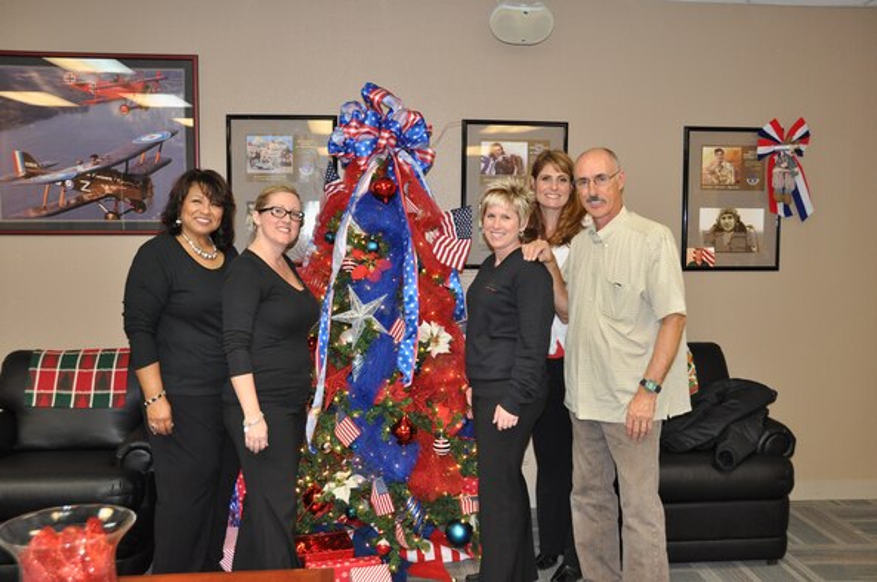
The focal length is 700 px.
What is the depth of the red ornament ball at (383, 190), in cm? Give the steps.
Edge pixels: (374, 180), (392, 198)
Actual size ≈ 10.3 cm
Apparent size = sqrt((392 - 374)^2 + (198 - 180)^2) = 25 px
Distance = focal length * actual size / apparent size = 700 * 10.3 / 25 = 288.4 cm
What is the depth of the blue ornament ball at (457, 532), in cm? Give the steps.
Edge pixels: (459, 520), (459, 548)
Actual size ≈ 11.5 cm
Apparent size = 548 - 520 = 28 px
Distance = focal length * actual size / apparent size = 700 * 11.5 / 28 = 287.5 cm
